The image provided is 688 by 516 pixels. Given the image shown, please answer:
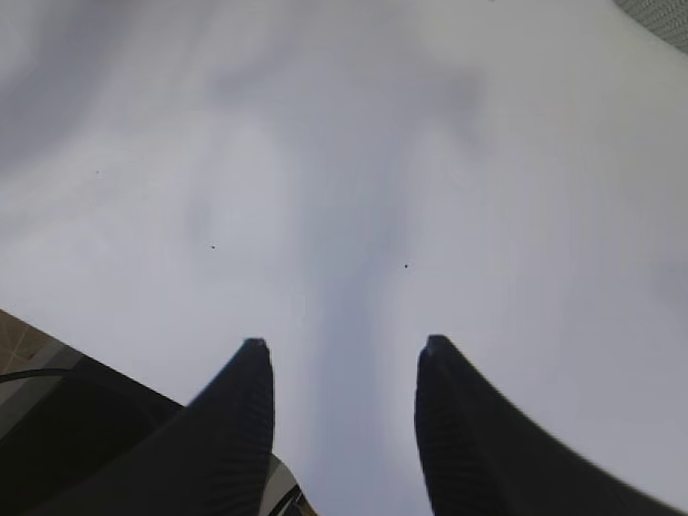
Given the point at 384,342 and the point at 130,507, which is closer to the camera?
the point at 130,507

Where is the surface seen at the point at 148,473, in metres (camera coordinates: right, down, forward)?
(-0.025, 0.027, 0.070)

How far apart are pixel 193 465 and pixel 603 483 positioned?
0.051 m

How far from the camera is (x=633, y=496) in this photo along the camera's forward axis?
0.214ft

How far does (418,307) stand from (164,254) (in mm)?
173

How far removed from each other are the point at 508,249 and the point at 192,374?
0.737 feet

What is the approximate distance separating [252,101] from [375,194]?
103mm

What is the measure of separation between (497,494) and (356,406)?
30.4cm

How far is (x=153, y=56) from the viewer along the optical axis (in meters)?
0.365

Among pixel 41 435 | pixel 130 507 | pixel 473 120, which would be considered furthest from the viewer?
pixel 41 435

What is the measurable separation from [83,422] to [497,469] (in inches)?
19.13

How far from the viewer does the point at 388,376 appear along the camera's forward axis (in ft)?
1.184

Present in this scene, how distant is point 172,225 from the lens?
0.367 m

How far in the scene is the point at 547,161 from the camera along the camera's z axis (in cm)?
35.1

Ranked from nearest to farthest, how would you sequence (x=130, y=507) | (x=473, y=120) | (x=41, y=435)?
(x=130, y=507)
(x=473, y=120)
(x=41, y=435)

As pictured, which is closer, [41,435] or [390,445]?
[390,445]

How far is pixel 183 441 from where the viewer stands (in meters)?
0.078

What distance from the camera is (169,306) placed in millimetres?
368

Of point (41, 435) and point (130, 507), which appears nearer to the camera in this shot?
point (130, 507)

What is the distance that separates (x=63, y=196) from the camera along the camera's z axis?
371mm

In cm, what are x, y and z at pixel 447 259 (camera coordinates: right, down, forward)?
(6.8, 0.1, 35.6)

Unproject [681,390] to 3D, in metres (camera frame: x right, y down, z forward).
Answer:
(0.215, 0.084, 0.351)

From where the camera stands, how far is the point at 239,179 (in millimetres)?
363
